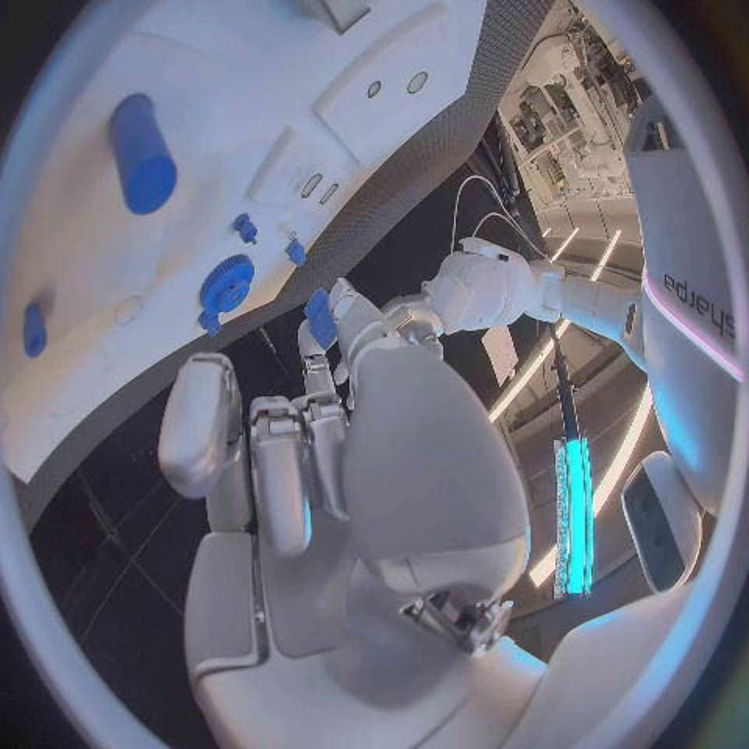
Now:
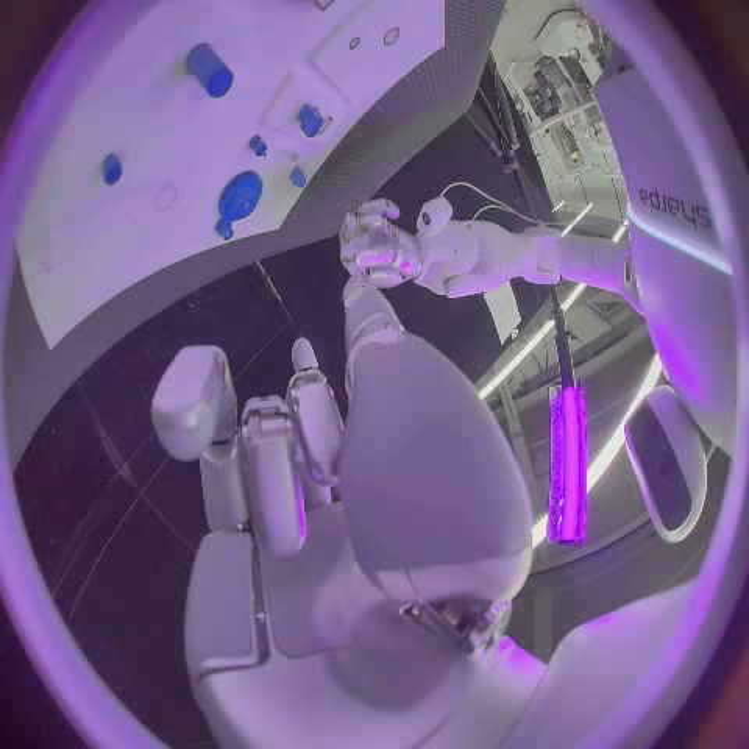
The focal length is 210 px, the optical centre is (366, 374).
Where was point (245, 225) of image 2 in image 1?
[235, 312]
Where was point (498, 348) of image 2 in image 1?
[496, 391]
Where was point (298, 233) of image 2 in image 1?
[296, 296]
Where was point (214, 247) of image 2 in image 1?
[199, 337]
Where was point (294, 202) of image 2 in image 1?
[290, 274]
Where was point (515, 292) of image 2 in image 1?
[513, 334]
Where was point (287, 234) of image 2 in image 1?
[284, 301]
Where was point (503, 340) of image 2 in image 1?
[501, 383]
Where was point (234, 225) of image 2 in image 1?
[221, 316]
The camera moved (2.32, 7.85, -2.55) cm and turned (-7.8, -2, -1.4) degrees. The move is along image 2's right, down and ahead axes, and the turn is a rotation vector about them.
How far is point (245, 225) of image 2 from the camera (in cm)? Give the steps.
Same point in image 1: (235, 312)
Lens distortion: too large to triangulate
Estimated depth ≈ 27.1 cm
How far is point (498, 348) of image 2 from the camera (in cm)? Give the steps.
Same point in image 1: (496, 391)
Lens distortion: too large to triangulate
Estimated depth ≈ 114.6 cm
